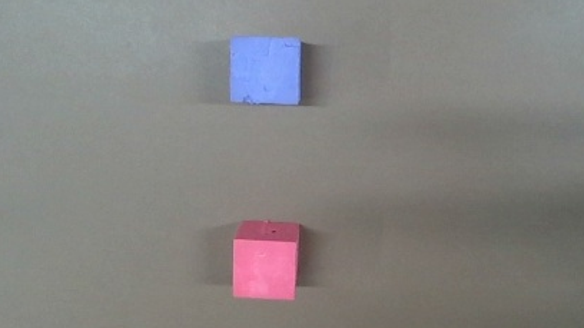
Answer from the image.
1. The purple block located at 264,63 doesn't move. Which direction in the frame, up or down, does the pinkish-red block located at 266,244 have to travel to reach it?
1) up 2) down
1
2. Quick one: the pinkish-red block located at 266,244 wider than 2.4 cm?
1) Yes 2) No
1
